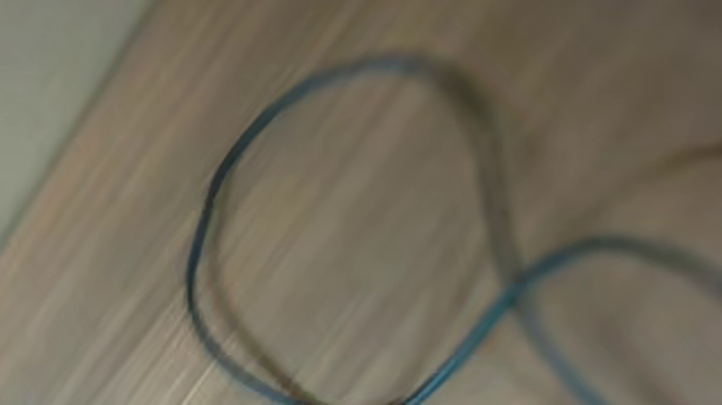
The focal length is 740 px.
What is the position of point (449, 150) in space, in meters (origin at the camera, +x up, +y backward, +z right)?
(0.026, -0.389, 0.045)

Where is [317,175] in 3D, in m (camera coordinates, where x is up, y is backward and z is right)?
(0.014, -0.409, -0.025)

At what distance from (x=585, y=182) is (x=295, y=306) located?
15.9cm

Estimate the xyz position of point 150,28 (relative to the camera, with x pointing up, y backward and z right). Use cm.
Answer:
(11.2, -47.3, -13.6)

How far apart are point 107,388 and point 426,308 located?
0.194 metres

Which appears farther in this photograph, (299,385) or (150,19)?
(150,19)

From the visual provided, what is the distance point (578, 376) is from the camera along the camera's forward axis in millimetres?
340

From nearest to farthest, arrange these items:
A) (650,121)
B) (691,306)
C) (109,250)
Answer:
(691,306), (650,121), (109,250)

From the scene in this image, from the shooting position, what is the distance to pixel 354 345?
0.376 meters

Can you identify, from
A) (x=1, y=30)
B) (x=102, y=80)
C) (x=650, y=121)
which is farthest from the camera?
(x=102, y=80)

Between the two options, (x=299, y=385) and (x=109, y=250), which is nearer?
(x=299, y=385)

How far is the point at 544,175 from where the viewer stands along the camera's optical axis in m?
0.370

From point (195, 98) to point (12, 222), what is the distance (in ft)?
0.501

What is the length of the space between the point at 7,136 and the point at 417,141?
0.249 meters

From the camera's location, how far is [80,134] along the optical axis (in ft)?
1.537

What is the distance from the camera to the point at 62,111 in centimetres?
46.0

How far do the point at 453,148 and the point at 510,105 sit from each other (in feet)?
0.116

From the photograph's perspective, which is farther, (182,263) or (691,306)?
(182,263)

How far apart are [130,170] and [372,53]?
0.165 metres

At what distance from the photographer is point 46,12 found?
41.8cm

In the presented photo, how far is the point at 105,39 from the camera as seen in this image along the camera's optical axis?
46.1 centimetres

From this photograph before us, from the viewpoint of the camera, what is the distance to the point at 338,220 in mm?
398

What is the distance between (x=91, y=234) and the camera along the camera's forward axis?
446 mm
